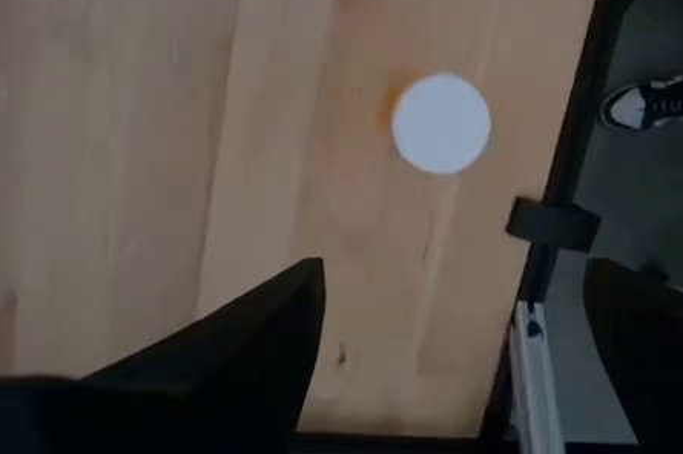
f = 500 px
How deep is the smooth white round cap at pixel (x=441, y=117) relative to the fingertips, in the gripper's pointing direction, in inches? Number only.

5.0

